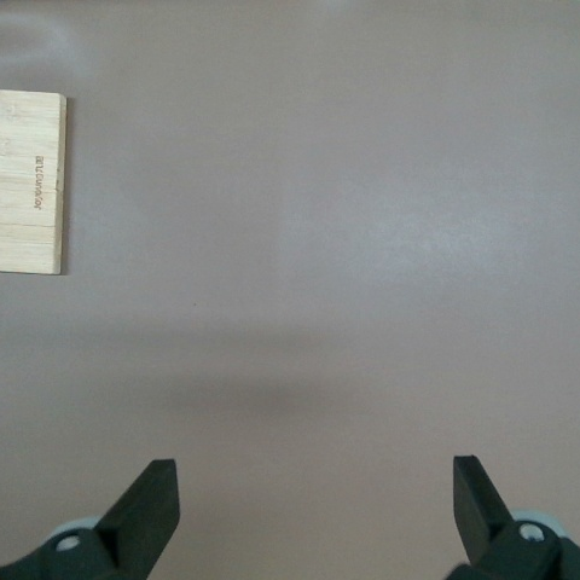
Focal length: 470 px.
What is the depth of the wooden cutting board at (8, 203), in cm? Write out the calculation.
Physical span ~ 23.6 cm
Opposite edges: (7, 271), (12, 91)
Span in pixels = sqrt((12 - 7)**2 + (271 - 91)**2) = 180 px
Distance from the camera = focal length * physical span / span in pixels = 470 * 23.6 / 180 = 61.6 cm
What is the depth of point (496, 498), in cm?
11.9
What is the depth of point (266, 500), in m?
0.649
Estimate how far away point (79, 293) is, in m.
0.636
